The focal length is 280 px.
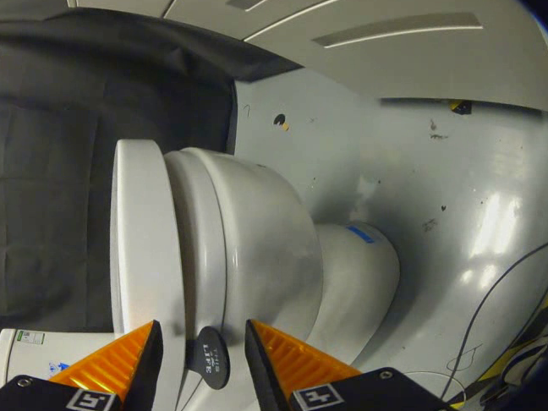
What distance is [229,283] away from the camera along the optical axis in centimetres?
15.2

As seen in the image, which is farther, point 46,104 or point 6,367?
point 46,104

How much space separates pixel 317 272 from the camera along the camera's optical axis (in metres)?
0.200

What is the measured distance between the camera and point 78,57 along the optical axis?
70.7 centimetres

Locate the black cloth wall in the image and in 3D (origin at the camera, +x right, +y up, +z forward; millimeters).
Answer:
(37,215), at (-829, -38, 723)

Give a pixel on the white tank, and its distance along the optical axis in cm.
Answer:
(37,354), 26.7 cm

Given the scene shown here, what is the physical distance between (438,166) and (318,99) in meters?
0.338

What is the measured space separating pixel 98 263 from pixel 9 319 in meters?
0.547

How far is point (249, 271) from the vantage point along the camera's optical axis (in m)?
0.158

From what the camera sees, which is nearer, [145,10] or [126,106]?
[145,10]

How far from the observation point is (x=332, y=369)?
0.290ft

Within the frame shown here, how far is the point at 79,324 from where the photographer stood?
2.701ft

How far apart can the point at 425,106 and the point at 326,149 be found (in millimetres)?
249

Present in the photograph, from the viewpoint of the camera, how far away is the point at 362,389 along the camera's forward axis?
0.065 meters

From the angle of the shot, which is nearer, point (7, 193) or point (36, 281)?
point (7, 193)

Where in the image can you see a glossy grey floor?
(460,215)

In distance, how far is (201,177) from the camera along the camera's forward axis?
0.179m

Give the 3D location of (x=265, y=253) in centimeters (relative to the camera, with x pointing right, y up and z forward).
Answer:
(-0.5, -3.4, 16.9)

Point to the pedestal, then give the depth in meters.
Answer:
(363, 274), 0.320 meters

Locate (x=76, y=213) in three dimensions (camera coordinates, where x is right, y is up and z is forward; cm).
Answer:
(-69.0, -3.2, 80.0)

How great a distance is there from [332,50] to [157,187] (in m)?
0.266
